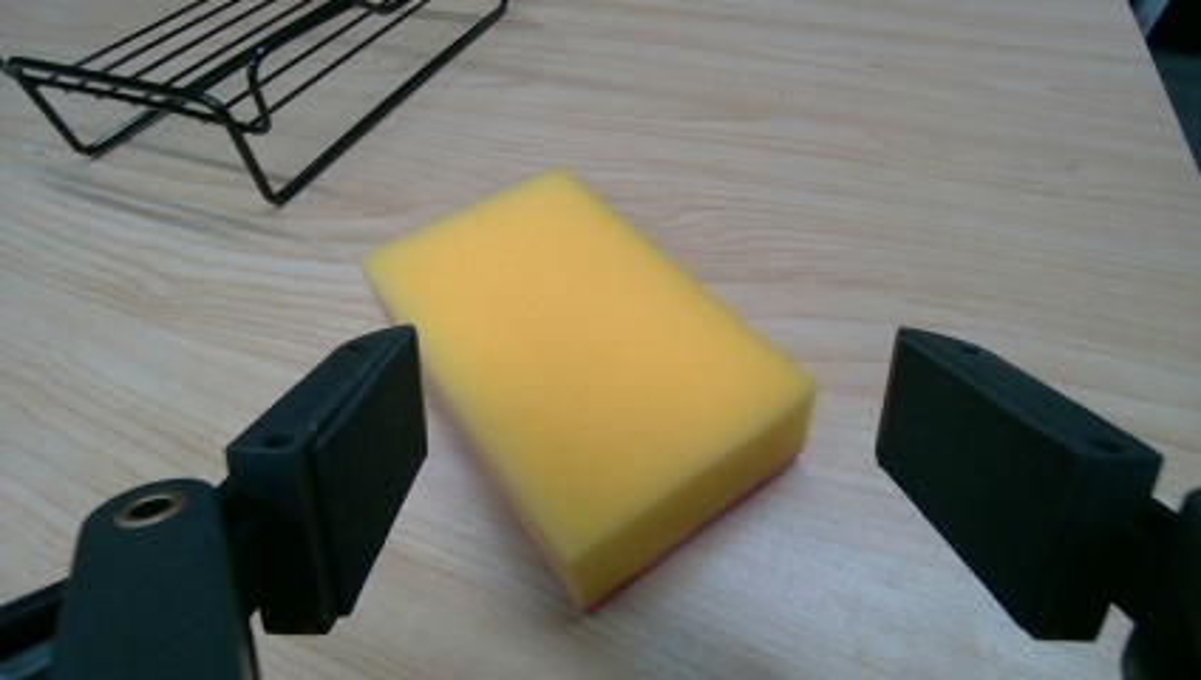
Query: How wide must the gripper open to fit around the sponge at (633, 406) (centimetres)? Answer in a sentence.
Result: Measured across, the sponge at (633, 406) comes to 6.7 cm.
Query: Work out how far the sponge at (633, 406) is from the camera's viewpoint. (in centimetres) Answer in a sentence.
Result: In this image, the depth of the sponge at (633, 406) is roughly 13.4 cm.
